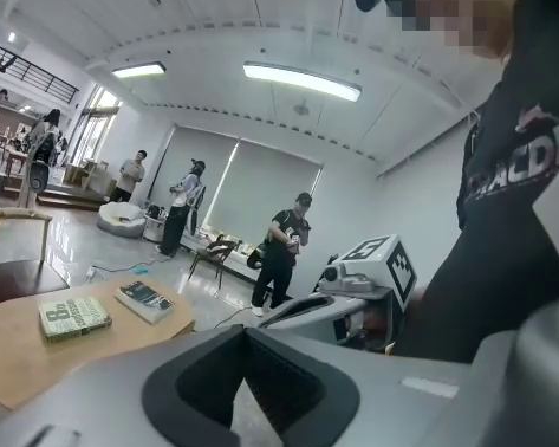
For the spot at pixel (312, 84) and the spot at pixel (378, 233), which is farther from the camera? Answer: The spot at pixel (378, 233).
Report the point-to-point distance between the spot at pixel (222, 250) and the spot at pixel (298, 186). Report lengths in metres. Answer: 1.92 m.
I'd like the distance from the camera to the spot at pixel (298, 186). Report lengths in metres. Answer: 3.44 m.
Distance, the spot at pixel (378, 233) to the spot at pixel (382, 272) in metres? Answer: 2.85 m.
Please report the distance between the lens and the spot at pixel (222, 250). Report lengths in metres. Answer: 2.34 m.
